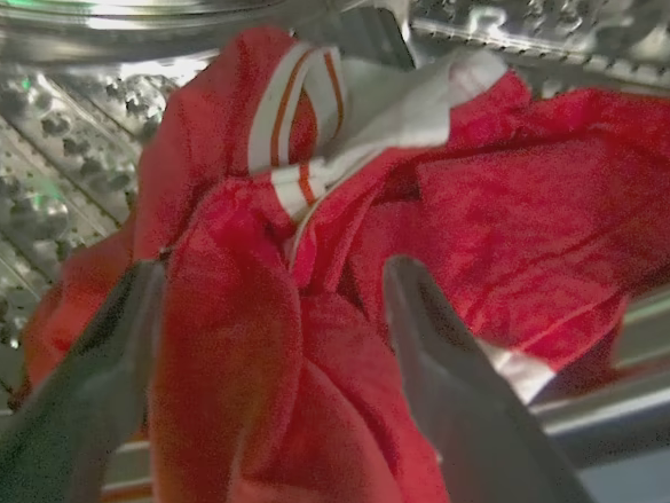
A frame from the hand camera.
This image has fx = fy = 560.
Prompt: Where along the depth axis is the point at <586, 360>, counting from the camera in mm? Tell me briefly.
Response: The depth of the point at <586, 360> is 150 millimetres.

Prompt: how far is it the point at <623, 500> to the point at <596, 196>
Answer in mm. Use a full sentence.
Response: The direct distance between the point at <623, 500> and the point at <596, 196> works out to 89 millimetres.

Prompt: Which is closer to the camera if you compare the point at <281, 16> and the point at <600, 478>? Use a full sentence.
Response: Of the two, the point at <281, 16> and the point at <600, 478>, the one nearest the camera is the point at <600, 478>.

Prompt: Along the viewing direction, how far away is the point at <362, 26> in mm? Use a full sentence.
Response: Seen from the camera, the point at <362, 26> lies at a depth of 345 millimetres.

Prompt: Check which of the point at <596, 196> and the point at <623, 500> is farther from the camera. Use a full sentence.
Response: For the point at <596, 196> versus the point at <623, 500>, the deeper object is the point at <596, 196>.

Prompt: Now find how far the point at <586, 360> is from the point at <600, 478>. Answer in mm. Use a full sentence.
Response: In the real scene, the point at <600, 478> and the point at <586, 360> are separated by 29 millimetres, point to point.

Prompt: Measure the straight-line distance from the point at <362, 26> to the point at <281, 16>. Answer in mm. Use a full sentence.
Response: The point at <362, 26> and the point at <281, 16> sit about 56 millimetres from each other.

